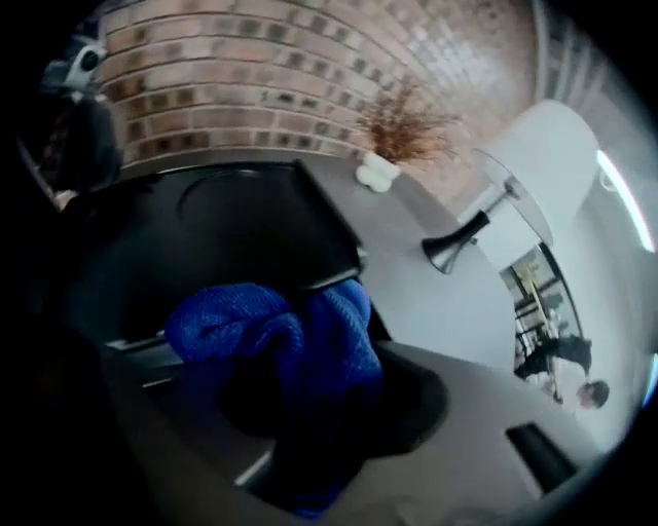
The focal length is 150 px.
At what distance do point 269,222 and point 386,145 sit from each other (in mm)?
339

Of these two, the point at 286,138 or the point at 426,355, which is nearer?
the point at 426,355

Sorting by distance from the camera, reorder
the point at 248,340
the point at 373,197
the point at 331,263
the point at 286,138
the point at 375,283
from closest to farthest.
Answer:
the point at 248,340 < the point at 331,263 < the point at 375,283 < the point at 373,197 < the point at 286,138

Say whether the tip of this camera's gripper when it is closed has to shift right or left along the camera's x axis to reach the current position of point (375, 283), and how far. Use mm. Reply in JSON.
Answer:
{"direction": "right", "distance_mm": 69}

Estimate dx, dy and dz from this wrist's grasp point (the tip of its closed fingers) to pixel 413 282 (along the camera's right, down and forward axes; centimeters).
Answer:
(14.4, -1.9, 12.7)

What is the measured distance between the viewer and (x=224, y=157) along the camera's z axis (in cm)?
25.6

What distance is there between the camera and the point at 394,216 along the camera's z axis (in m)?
0.339

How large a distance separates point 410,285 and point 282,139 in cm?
55.4

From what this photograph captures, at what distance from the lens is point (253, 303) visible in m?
0.071

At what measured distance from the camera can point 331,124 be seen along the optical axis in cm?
43.8

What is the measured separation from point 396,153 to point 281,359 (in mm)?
404

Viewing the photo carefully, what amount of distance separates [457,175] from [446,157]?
1.441ft

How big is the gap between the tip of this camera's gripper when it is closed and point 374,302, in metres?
0.101

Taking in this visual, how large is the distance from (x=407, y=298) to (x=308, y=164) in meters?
0.361

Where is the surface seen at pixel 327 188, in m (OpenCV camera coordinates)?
(-0.005, -0.151, 0.305)

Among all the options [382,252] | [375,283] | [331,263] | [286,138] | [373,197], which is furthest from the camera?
[286,138]

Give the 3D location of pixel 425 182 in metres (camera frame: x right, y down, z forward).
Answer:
(0.722, -0.597, 0.993)

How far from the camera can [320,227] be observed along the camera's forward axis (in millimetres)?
110

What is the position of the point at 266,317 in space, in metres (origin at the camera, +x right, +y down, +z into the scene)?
(-0.032, 0.029, 0.072)

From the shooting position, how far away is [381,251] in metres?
0.247

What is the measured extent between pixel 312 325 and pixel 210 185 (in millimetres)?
139

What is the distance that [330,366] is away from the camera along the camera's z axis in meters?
0.066

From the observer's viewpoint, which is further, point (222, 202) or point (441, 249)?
point (441, 249)

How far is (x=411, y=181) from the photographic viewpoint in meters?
0.633

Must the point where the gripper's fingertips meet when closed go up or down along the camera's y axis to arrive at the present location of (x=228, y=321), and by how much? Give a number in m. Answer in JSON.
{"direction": "up", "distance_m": 0.025}

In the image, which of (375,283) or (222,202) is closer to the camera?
(222,202)

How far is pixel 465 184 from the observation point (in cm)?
134.3
